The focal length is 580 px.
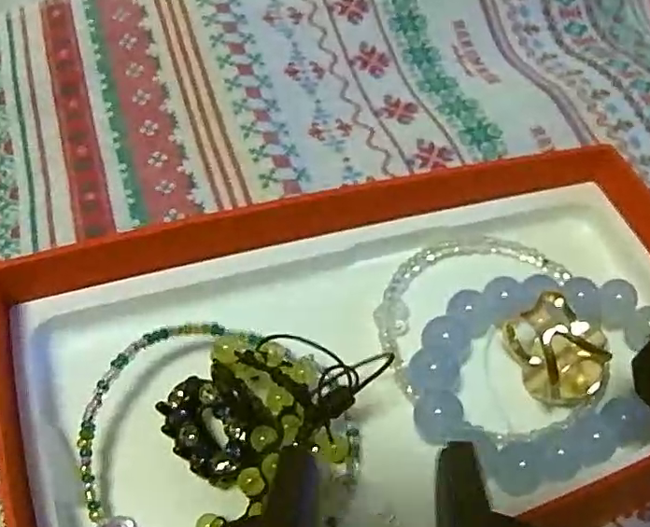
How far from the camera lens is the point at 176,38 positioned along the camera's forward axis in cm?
25.7

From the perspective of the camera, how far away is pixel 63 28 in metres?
0.25

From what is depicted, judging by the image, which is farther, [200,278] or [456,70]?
[456,70]

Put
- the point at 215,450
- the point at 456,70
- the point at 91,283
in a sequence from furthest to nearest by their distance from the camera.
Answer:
the point at 456,70
the point at 91,283
the point at 215,450

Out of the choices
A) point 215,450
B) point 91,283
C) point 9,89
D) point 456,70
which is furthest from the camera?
point 456,70

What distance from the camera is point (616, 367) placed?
152 mm

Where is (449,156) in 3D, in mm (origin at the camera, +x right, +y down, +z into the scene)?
(48, -41, 247)

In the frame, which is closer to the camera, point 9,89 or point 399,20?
point 9,89

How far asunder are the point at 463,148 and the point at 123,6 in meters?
0.16

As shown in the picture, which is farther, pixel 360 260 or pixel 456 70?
pixel 456 70

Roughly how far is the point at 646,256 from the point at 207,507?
0.446ft

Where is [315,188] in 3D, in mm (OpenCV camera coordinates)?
(-4, -27, 233)

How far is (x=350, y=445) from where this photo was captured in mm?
142

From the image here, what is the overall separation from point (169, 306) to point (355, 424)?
5.3 cm

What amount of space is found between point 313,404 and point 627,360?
0.266 ft

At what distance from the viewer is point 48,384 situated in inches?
5.37

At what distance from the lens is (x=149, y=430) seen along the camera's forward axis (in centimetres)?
13.6

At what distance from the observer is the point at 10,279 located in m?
0.14

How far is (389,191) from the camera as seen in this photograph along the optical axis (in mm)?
172

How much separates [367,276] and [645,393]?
0.08 metres

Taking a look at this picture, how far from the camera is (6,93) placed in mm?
234

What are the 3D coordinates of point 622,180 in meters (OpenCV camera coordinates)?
(0.088, -0.025, 0.181)

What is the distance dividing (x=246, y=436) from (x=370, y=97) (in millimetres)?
172
